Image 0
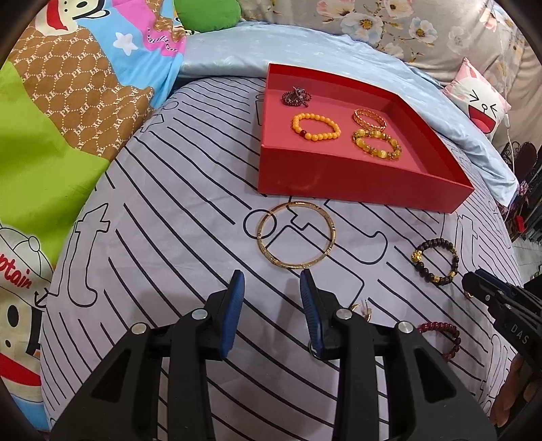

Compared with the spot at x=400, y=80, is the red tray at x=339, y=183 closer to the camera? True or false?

true

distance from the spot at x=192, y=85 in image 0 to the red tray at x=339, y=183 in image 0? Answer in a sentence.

The distance separating the spot at x=192, y=85 in image 0 and the red tray at x=339, y=183 in image 0 is roughly 311 mm.

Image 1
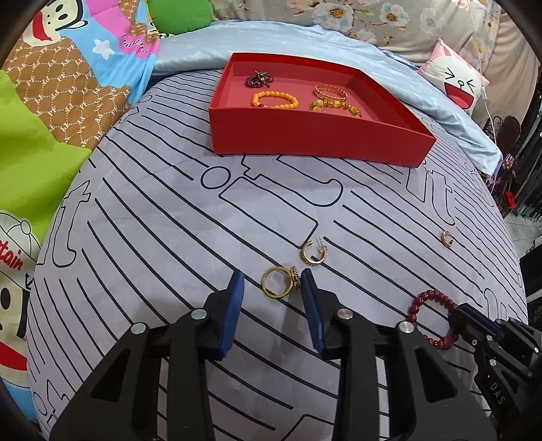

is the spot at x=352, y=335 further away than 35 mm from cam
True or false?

true

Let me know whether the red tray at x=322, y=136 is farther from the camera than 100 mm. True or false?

true

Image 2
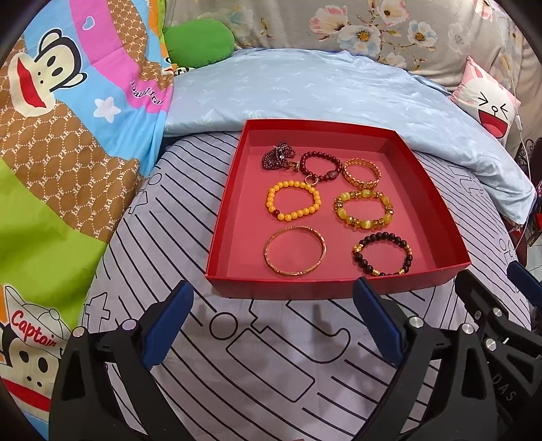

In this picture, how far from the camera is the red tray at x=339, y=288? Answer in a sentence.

The camera's distance to the red tray at x=339, y=288 comes out to 149 mm.

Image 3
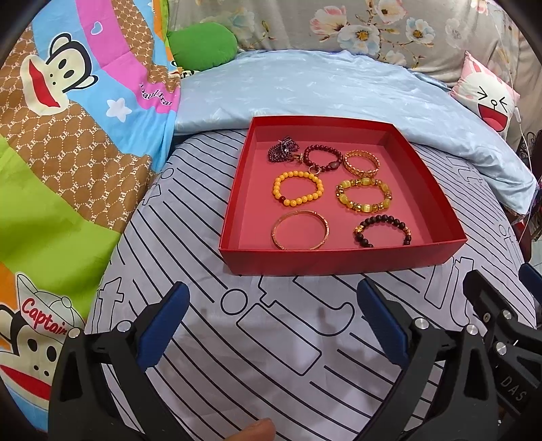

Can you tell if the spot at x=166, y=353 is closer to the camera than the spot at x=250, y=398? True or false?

false

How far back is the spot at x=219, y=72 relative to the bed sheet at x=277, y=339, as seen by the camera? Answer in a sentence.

Along the optical axis, the spot at x=219, y=72 is offset behind the bed sheet at x=277, y=339 by 454 mm.

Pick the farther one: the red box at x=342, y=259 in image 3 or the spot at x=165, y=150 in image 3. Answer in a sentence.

Between the red box at x=342, y=259 in image 3 and the spot at x=165, y=150 in image 3, the greater distance from the camera belongs to the spot at x=165, y=150 in image 3.

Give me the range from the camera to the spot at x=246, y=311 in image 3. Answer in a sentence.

The camera is separated from the spot at x=246, y=311 in image 3 by 175 mm.

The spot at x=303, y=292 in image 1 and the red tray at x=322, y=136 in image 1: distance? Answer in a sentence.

The direct distance between the spot at x=303, y=292 in image 1 and the red tray at x=322, y=136 in image 1 works out to 134 mm.

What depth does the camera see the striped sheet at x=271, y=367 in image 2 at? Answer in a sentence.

Seen from the camera, the striped sheet at x=271, y=367 in image 2 lies at a depth of 141 mm.

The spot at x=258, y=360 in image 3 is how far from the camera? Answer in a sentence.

The spot at x=258, y=360 in image 3 is at a depth of 147 mm.

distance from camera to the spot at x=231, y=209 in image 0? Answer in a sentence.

The distance from the camera to the spot at x=231, y=209 in image 0 is 164 mm.

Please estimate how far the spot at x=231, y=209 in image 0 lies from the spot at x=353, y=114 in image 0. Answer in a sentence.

The straight-line distance between the spot at x=231, y=209 in image 0 and the spot at x=353, y=114 in image 0 is 251 mm.

